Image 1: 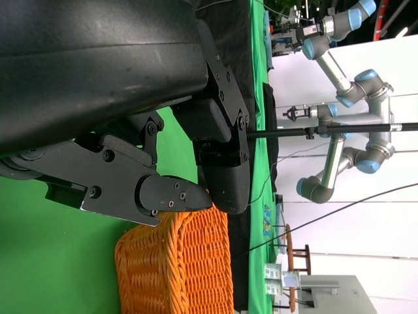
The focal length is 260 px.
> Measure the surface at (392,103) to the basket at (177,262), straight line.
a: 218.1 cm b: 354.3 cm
a: 218.1 cm
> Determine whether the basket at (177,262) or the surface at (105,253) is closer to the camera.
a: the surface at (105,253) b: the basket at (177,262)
b: the basket at (177,262)
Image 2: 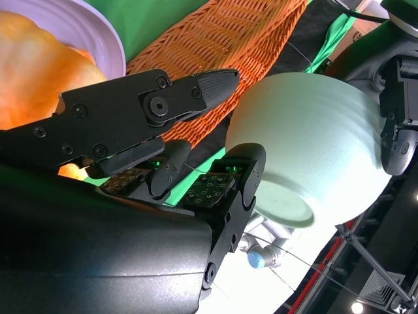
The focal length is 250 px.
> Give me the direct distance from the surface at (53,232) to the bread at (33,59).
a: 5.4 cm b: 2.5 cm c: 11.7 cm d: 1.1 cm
c: 11.7 cm
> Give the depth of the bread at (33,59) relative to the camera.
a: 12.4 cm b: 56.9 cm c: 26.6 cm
a: 12.4 cm
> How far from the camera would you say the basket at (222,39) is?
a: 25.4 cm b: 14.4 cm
a: 25.4 cm
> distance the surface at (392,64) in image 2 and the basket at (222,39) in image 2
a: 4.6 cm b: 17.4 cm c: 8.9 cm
b: 17.4 cm
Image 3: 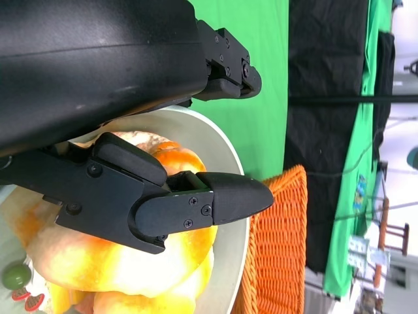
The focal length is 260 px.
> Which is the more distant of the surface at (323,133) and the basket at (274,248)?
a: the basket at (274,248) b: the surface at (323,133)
b: the surface at (323,133)
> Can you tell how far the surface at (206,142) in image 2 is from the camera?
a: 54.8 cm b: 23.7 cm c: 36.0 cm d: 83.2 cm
d: 83.2 cm
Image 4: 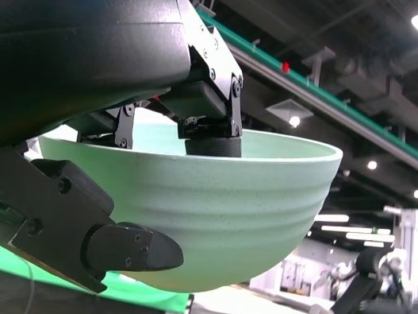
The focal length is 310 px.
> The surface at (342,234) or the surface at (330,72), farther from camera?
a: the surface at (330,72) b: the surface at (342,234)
b: the surface at (342,234)
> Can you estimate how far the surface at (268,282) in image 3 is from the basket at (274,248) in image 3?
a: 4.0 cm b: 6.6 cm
b: 6.6 cm
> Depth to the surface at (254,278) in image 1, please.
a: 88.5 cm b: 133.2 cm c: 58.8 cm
a: 88.5 cm
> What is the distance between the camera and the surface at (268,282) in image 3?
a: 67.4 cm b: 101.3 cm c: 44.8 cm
c: 44.8 cm
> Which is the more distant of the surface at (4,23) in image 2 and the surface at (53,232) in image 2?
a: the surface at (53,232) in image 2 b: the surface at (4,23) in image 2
b: the surface at (4,23) in image 2
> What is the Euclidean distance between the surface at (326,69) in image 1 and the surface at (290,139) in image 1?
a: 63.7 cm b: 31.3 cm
a: 63.7 cm
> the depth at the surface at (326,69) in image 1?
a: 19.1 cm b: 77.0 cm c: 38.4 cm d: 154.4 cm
d: 154.4 cm
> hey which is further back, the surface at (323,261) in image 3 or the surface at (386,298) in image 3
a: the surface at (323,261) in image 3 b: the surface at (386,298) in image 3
b: the surface at (386,298) in image 3
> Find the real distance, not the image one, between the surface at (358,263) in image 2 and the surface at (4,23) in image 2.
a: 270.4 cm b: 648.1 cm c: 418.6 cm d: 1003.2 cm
a: 270.4 cm
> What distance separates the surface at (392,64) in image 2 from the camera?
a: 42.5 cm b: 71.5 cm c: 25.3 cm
c: 25.3 cm
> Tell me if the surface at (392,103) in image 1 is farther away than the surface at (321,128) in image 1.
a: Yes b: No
a: Yes
